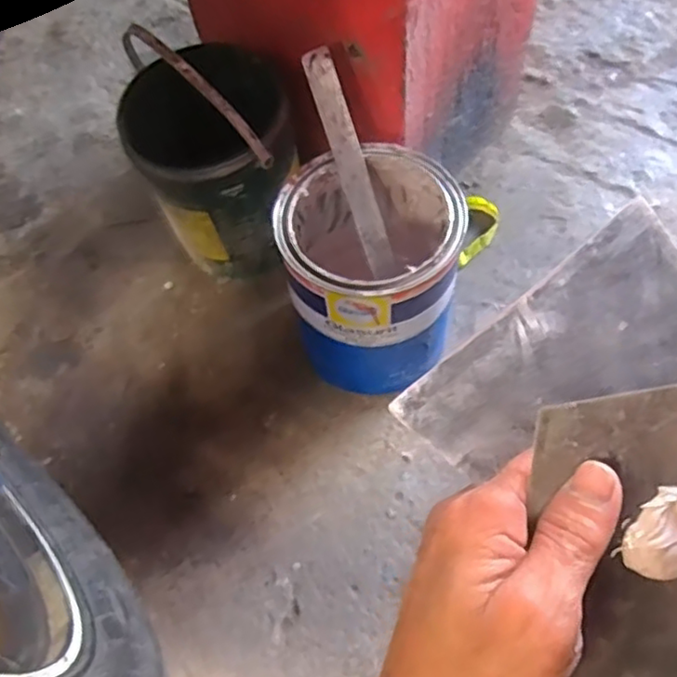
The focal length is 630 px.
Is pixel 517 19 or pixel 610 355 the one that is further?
pixel 517 19

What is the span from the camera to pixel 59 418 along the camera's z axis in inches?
27.96

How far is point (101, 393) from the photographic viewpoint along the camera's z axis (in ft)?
2.376

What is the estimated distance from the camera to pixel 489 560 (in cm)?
21.7

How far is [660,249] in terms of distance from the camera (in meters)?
0.272

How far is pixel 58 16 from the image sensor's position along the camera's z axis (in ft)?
3.422

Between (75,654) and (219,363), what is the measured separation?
1.334 feet

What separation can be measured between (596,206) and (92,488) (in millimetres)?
676

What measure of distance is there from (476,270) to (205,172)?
33.8cm

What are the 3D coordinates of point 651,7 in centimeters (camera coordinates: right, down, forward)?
(49.8, -52.6, 100.7)

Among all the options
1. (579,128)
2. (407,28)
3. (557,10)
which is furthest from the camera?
(557,10)

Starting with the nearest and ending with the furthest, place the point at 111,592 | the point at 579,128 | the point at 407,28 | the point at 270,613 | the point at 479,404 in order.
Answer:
the point at 479,404
the point at 111,592
the point at 407,28
the point at 270,613
the point at 579,128

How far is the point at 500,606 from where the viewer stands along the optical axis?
0.205 meters

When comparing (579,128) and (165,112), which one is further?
(579,128)

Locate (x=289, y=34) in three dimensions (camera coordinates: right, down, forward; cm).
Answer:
(-4.8, -29.6, 61.7)

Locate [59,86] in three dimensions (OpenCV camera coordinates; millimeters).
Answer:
(-430, -390, 977)

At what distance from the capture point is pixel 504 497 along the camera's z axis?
0.744ft

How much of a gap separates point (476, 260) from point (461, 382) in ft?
1.755

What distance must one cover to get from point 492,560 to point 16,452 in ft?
1.694

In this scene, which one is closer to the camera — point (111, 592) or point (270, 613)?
point (111, 592)

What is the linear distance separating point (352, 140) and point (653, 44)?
0.673m

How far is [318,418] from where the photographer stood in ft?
2.303

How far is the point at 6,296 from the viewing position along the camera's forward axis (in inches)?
31.17
